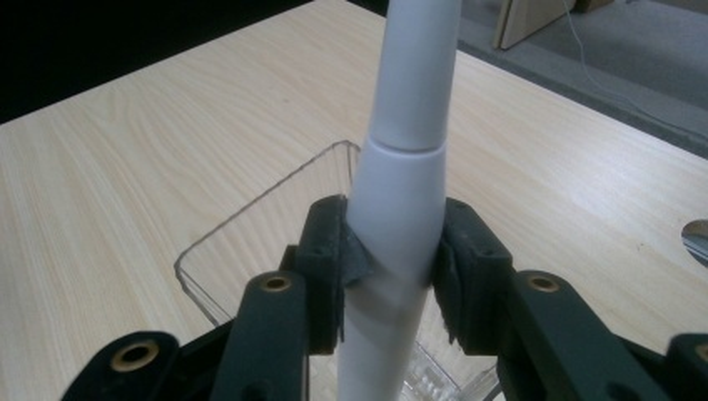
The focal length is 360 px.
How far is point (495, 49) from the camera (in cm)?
154.4
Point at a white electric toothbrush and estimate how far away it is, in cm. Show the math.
Position in the image: (396, 199)
Edge pixels: (350, 196), (443, 204)
Size in pixels = sqrt((443 - 350)^2 + (204 - 196)^2) = 93 px
True size ≈ 2.2 cm
Depth = focal length * true size / size in pixels = 360 * 2.2 / 93 = 8.5 cm
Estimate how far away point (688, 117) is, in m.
1.213
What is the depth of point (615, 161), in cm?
30.2
